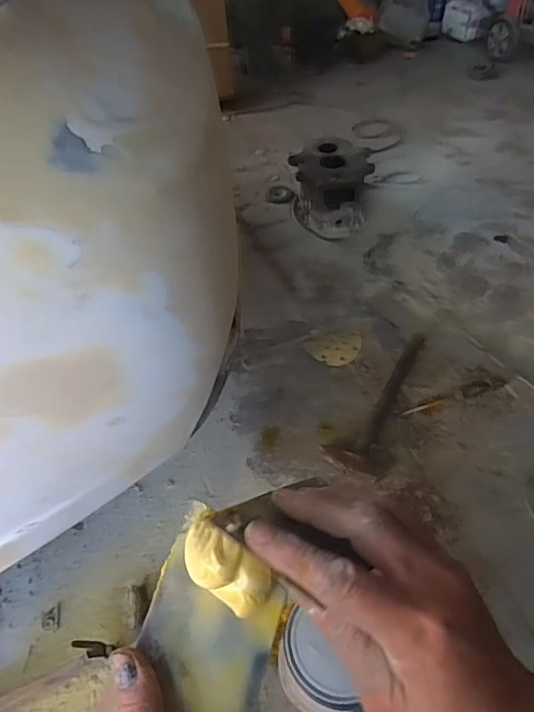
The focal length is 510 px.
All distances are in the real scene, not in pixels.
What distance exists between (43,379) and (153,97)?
229 mm

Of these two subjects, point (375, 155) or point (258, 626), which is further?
point (375, 155)

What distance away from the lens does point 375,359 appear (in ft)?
3.90

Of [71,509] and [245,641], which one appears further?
[71,509]

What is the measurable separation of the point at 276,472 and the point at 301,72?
196.3cm

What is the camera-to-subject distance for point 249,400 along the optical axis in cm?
112.9

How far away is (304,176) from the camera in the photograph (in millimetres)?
1477

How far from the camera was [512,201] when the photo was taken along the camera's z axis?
1607 millimetres

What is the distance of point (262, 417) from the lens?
1092mm

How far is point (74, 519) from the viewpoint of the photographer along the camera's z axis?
561 mm

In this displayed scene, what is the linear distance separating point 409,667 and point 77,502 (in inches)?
15.63

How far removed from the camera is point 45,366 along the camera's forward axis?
0.37 metres

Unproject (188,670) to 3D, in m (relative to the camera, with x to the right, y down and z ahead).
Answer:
(-0.044, 0.177, 0.286)

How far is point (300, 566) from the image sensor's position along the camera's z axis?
255 mm

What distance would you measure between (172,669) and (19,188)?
291 mm

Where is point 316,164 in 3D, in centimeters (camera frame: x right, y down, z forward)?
(14.4, -55.5, 147.5)

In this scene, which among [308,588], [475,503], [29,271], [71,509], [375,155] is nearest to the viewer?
[308,588]

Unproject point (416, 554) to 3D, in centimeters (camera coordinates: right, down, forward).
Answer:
(7.8, 10.4, 26.7)

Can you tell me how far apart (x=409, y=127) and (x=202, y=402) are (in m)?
1.76

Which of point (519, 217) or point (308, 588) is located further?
point (519, 217)

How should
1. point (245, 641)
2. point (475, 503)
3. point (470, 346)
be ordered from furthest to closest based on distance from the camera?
point (470, 346), point (475, 503), point (245, 641)

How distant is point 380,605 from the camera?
24.5 cm

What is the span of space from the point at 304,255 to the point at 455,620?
4.336ft
